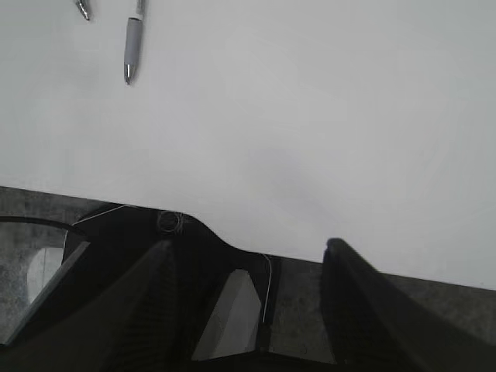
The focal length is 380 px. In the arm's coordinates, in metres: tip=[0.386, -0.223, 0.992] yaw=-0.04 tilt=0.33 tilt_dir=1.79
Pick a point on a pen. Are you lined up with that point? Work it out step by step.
Pen: at (135, 22)
Going straight down, the gripper lands at: (262, 174)
Error right in the picture ≈ -0.109 m
Error up in the picture ≈ 0.130 m
Picture right, in the arm's axes = (cos(yaw), sin(yaw)) = (cos(-0.04), sin(-0.04)) = (0.999, -0.040)
Picture up, in the arm's axes = (-sin(yaw), cos(yaw)) = (0.040, 0.999)
Move = error right × picture right + error up × picture up = -0.109 × (0.999, -0.040) + 0.130 × (0.040, 0.999) = (-0.104, 0.134) m
New position = tip + move = (0.386, -0.223) + (-0.104, 0.134) = (0.282, -0.089) m
Length of the move = √((-0.104)² + 0.134²) = 0.170 m
Lined up (within 0.02 m)? 0.170 ≥ 0.02, so no
